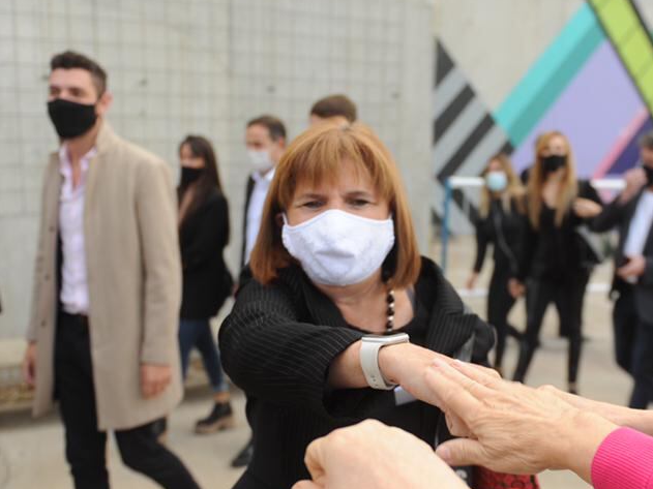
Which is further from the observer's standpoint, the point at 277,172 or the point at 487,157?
the point at 487,157

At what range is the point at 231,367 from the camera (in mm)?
1646

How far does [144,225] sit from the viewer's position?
3.06 metres

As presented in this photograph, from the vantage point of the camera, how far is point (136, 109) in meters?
5.42

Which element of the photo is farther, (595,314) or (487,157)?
(487,157)

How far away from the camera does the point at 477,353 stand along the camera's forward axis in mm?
1799

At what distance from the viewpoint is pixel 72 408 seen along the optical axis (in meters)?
3.10

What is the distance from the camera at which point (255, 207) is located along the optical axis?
450cm

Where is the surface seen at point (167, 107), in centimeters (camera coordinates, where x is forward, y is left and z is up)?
(549, 98, 85)

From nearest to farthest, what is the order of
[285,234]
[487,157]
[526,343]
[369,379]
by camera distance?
[369,379] → [285,234] → [526,343] → [487,157]

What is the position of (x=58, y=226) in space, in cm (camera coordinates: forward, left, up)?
(314, 94, 6)

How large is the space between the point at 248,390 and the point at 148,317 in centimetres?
149

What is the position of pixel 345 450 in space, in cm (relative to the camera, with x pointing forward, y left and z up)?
(92, -2, -22)

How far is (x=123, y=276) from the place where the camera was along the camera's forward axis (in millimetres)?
3037

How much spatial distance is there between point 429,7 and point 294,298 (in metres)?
4.50

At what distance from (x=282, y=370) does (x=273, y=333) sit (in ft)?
0.28

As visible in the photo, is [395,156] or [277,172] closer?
[277,172]

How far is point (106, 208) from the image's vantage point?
3020 millimetres

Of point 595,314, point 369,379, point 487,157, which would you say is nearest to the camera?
point 369,379

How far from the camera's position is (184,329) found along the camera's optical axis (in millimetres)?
4642

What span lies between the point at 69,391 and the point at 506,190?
3.61m

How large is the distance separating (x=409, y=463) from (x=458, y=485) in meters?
0.06

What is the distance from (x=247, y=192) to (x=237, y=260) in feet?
4.42
